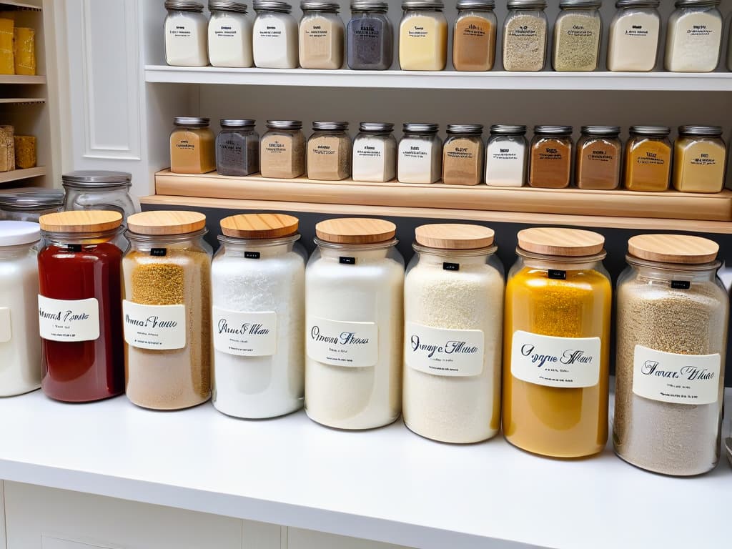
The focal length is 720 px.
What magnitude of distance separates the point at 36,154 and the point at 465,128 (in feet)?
2.91

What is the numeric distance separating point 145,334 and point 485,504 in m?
0.55

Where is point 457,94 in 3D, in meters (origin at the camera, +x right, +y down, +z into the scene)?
(0.18, -0.35, 1.40)

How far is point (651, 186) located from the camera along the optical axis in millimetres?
1201

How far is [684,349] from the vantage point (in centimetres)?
91

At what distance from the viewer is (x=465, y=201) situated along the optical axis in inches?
49.4

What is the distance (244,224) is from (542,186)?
0.52 m

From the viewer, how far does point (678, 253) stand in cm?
91

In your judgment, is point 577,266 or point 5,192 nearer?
point 577,266

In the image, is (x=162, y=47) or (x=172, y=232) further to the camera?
(x=162, y=47)

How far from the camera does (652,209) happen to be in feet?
3.91

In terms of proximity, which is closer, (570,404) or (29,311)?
(570,404)

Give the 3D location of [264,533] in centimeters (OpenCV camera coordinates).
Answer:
(-14, 36, 100)

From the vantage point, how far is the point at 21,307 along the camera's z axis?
1142 mm

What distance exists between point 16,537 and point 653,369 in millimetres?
959

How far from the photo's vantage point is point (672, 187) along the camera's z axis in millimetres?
1224

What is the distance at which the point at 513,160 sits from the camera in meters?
1.24

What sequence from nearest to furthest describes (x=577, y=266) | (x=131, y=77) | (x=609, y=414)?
(x=577, y=266) → (x=609, y=414) → (x=131, y=77)

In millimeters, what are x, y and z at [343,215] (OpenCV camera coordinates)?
(-40, -104, 1267)

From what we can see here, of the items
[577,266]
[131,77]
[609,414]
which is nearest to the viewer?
[577,266]

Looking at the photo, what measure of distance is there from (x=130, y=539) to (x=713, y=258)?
0.90 meters

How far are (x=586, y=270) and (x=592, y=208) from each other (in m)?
0.28

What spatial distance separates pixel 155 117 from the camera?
4.59 ft
